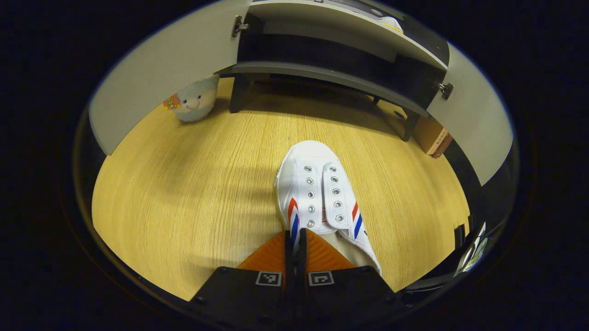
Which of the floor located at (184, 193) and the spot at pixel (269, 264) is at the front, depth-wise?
The spot at pixel (269, 264), by the look of it.
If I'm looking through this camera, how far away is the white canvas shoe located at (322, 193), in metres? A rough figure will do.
Approximately 0.17 metres.
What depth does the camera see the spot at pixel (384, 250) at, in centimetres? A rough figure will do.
17 centimetres from the camera.
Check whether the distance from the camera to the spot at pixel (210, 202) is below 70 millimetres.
no
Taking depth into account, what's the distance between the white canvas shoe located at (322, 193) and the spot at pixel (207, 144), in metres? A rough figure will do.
I get 0.24 metres.
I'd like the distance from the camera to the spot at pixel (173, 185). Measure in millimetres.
Its depth is about 185 millimetres.
